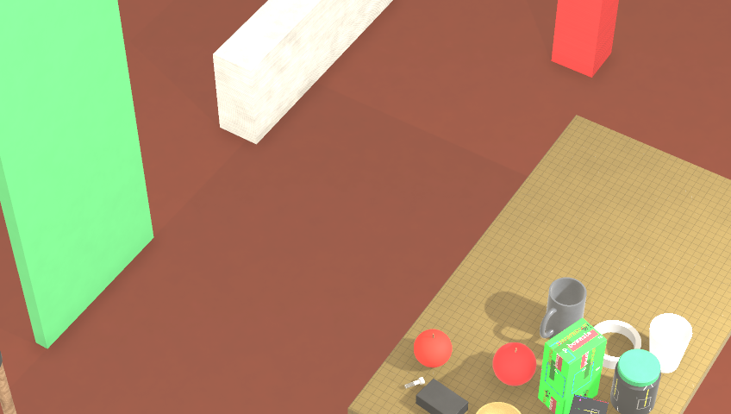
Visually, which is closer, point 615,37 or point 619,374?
point 619,374

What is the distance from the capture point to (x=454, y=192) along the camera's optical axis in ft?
14.93

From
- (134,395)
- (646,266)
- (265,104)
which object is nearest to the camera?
(646,266)

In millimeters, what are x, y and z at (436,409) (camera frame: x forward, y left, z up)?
(2930, -127, -362)

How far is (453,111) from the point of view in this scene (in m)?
4.76

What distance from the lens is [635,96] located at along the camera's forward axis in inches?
189.16

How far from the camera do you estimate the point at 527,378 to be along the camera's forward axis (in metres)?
2.96

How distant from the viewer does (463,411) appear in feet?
9.66

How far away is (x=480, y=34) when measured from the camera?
498.9 cm

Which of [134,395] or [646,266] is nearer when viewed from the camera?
[646,266]

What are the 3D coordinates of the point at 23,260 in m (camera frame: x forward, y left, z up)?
(3.936, 0.821, -0.129)

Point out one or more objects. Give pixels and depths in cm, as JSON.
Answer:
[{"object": "box", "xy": [571, 366], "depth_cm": 283.1}, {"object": "jar", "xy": [635, 382], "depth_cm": 287.0}]

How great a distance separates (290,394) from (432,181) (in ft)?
2.68

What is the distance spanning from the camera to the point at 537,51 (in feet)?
16.20

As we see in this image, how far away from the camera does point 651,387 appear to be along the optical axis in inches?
113.52

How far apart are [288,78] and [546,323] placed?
1813 millimetres

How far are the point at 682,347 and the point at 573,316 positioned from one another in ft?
0.67

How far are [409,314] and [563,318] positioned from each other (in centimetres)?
128.3
